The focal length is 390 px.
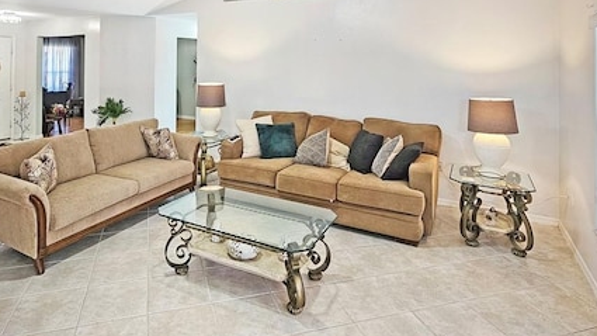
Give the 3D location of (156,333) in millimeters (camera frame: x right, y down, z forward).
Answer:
(-807, 927, 2212)

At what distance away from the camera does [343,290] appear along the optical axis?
281 cm

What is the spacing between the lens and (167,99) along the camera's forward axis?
6294 mm

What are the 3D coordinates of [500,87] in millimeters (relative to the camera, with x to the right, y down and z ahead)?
(2092, -855, 4309)

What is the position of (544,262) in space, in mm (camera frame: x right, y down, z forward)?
(1915, 727, 3403)

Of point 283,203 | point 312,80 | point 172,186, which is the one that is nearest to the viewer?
point 283,203

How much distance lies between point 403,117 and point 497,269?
200cm

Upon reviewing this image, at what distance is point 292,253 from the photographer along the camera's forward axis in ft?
7.94

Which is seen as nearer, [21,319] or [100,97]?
[21,319]

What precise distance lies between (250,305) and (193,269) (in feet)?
2.10

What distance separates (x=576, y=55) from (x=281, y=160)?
279 cm

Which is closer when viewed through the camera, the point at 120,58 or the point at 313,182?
the point at 313,182

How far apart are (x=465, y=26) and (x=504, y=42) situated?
42cm

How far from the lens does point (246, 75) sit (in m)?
5.36

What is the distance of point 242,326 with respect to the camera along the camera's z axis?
7.67 ft

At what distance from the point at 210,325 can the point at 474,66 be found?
3.73 m

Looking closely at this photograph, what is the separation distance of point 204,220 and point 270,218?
49cm

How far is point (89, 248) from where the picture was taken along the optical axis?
321 cm

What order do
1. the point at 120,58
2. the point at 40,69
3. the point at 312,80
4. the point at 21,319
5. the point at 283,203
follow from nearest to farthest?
the point at 21,319, the point at 283,203, the point at 312,80, the point at 120,58, the point at 40,69

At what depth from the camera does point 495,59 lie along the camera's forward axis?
4274mm

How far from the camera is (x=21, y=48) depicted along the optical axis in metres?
6.99

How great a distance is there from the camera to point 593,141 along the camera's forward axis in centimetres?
307

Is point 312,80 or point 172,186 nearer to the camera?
point 172,186
